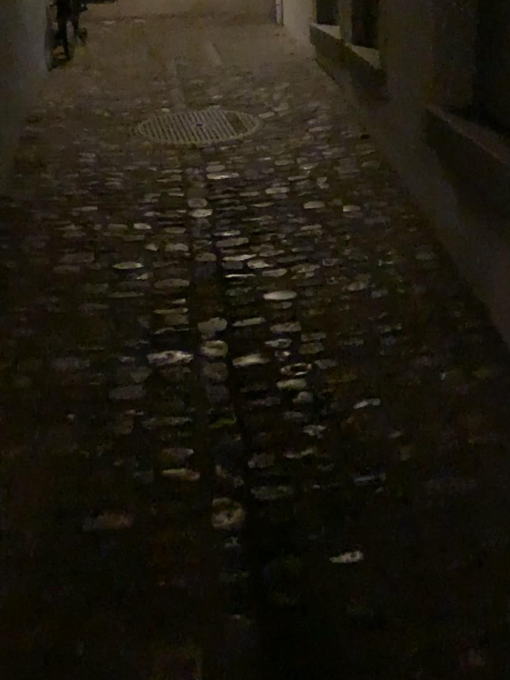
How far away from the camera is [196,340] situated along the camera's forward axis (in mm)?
2730

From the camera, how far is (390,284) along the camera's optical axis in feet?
9.71

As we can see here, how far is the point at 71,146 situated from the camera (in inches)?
181

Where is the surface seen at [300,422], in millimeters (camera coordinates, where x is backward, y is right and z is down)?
(-2310, 115, 208)

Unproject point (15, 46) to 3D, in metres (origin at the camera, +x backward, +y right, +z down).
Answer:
(-4.93, -1.29, -1.58)

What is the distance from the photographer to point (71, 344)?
2.71m

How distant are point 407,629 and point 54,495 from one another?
33.4 inches

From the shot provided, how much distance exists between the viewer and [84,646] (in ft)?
5.54

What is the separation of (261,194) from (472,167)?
4.25ft

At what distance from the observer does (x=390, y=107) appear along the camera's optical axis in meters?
3.86

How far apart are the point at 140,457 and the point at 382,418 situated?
603mm

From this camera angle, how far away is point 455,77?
3.04 meters

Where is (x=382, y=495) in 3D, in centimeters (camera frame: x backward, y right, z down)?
(-202, 28, 34)

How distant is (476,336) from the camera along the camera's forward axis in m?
2.60

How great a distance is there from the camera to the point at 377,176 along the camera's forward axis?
3.95 meters
